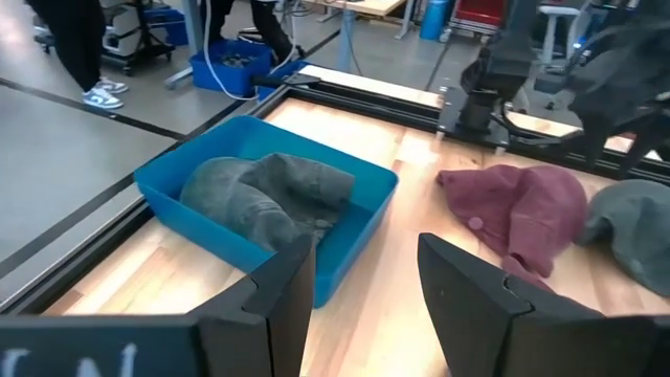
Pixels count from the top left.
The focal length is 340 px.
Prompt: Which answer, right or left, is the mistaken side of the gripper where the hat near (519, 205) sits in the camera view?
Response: left

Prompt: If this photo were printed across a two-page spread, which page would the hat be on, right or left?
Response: right

